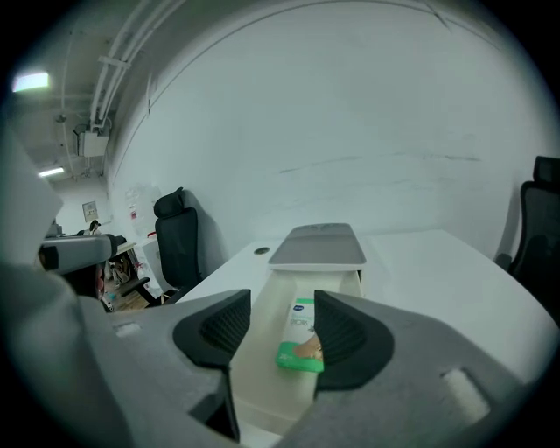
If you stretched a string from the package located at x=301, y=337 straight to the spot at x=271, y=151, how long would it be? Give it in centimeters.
61.7
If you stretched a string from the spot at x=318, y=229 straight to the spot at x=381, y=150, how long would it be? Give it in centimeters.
40.0
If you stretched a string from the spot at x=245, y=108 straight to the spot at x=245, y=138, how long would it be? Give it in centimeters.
15.5
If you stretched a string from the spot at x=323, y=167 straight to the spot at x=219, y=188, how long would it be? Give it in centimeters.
54.0
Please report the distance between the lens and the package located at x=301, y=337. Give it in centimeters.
16.5
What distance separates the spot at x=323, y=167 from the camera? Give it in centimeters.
48.7
